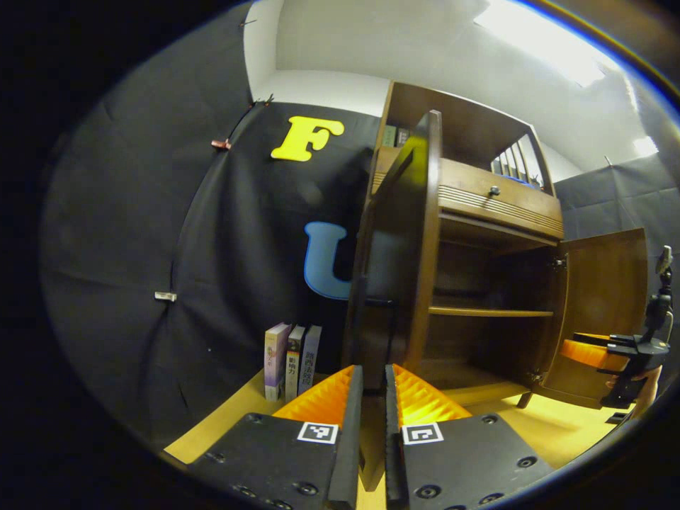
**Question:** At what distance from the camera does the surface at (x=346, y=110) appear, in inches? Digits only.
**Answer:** 38.1

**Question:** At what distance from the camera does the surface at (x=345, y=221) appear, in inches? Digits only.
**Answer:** 34.6

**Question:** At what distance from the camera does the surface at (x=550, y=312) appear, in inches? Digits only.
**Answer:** 15.9

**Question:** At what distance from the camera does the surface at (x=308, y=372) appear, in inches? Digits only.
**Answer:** 19.7

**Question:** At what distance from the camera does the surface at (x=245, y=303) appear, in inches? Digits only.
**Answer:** 30.7

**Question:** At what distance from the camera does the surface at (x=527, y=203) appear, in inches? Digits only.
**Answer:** 16.8

